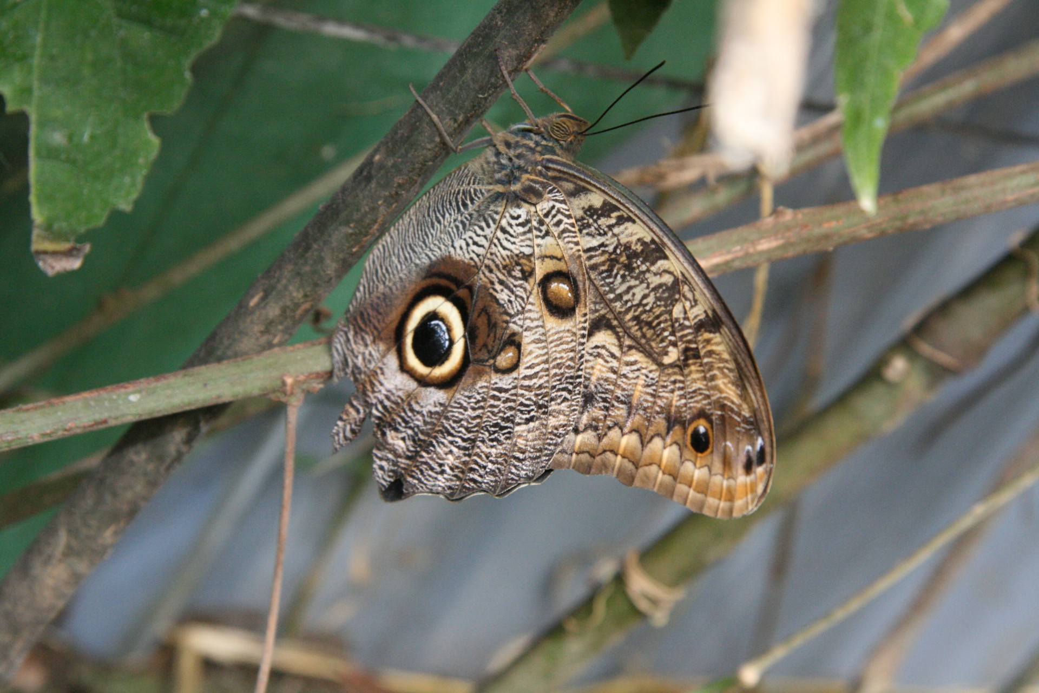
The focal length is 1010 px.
<question>What width must the gripper clear to close on the owl butterfly @ (547, 341)? (in centimeters) Round it.</question>
<answer>8</answer>
<question>i need the depth for the owl butterfly @ (547, 341)
(in centimeters) Round it.</question>
<answer>18</answer>
